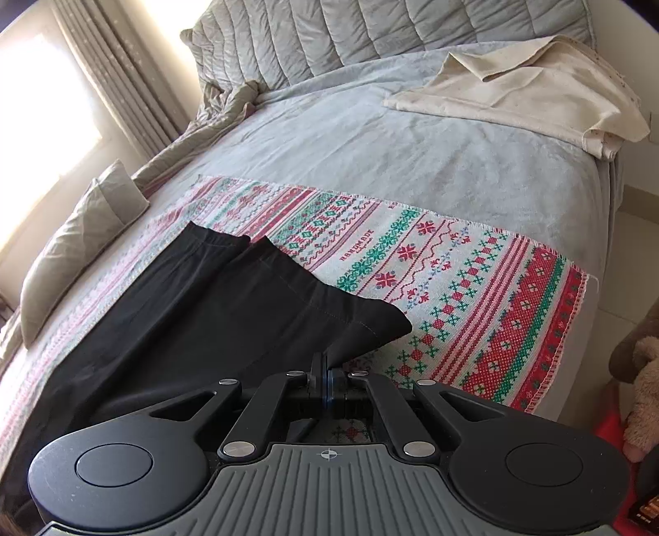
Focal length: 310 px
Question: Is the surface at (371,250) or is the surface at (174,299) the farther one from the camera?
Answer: The surface at (174,299).

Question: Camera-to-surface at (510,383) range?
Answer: 0.132 meters.

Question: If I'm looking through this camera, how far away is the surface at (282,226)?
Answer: 0.331 meters.

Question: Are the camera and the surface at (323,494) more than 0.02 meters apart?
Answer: Yes.

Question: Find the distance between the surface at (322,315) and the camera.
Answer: 0.214 meters.

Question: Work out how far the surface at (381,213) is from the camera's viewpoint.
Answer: 0.270 meters.

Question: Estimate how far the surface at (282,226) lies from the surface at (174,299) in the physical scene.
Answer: 0.151 meters.

